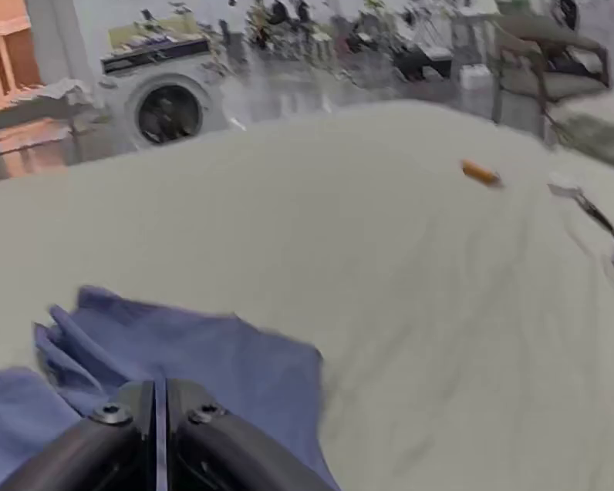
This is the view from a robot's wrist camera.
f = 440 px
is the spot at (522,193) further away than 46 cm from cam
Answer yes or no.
yes
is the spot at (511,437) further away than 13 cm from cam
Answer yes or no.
yes
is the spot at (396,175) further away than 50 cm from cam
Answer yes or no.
yes
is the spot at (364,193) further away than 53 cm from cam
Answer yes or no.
yes
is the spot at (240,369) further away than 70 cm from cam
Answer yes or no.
no
